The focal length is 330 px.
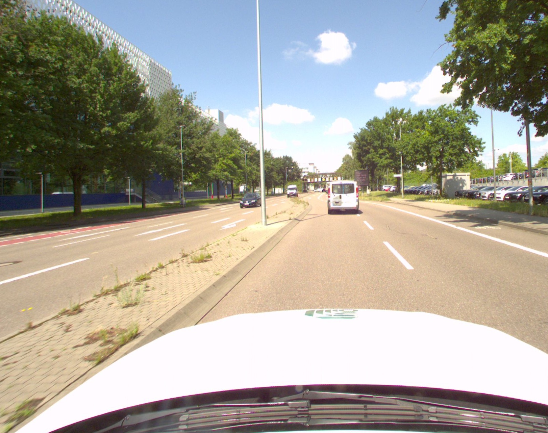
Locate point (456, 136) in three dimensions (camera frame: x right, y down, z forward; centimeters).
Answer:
(1546, -659, 2509)

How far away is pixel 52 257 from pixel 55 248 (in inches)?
108

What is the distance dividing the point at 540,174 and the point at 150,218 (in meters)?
49.4

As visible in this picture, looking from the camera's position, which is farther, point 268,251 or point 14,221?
point 14,221

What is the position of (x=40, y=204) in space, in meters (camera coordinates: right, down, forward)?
(-28.29, -1.79, 46.22)

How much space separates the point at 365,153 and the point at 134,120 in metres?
30.8

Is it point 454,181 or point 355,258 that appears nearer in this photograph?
point 355,258

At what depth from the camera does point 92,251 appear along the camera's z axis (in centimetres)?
1149

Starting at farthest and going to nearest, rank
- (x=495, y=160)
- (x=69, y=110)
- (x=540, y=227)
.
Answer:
(x=69, y=110)
(x=495, y=160)
(x=540, y=227)

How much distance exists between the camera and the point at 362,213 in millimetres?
19391

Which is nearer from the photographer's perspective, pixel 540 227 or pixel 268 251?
pixel 268 251

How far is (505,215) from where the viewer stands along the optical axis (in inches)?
535

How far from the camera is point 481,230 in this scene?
10.5 meters

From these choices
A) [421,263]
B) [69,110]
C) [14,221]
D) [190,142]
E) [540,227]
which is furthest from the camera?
[190,142]

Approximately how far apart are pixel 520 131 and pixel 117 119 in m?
29.2

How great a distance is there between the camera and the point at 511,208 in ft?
50.6

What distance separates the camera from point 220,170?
62998mm

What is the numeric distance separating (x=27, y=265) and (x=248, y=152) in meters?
69.5

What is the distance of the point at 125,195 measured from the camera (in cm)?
6235

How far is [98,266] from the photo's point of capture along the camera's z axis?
831 centimetres

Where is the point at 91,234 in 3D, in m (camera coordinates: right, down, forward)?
(-8.86, 0.77, 18.28)

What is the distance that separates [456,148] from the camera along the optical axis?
81.5ft

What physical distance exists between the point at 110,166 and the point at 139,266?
2953 cm
